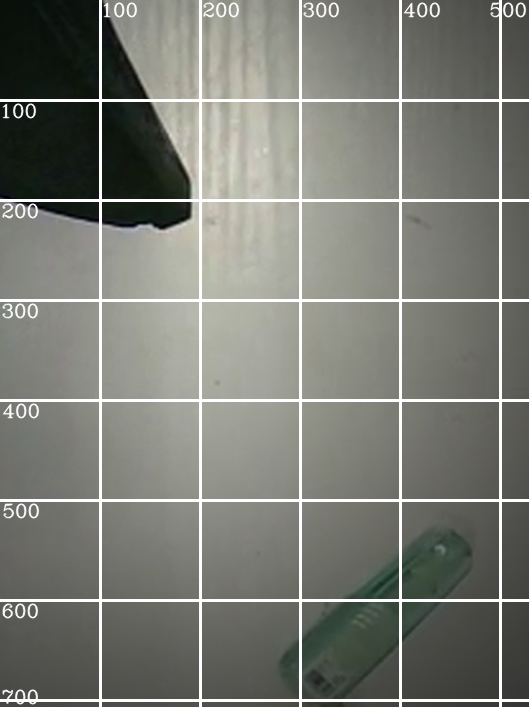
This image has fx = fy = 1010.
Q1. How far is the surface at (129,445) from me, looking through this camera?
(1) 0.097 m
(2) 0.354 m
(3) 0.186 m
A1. 2

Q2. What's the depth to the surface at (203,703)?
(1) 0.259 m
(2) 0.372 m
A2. 2

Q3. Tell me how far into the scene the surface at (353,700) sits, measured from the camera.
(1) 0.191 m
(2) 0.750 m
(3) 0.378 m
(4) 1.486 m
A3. 3

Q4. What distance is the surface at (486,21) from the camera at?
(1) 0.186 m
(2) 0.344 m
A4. 2

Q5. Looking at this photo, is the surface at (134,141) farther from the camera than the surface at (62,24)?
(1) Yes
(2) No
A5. 1

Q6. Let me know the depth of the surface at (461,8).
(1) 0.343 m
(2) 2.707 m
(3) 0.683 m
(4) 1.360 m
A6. 1

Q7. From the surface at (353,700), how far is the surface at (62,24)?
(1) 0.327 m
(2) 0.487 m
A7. 1

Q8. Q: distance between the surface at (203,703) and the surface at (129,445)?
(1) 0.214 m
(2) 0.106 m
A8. 2

